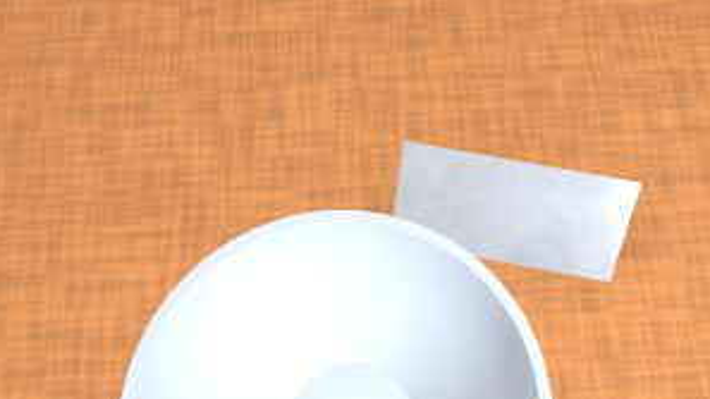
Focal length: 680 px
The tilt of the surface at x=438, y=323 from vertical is 37°.
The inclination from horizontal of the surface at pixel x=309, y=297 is 52°.
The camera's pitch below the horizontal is 67°.
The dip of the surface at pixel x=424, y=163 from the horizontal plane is 45°.
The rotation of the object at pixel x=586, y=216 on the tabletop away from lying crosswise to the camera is 13°.
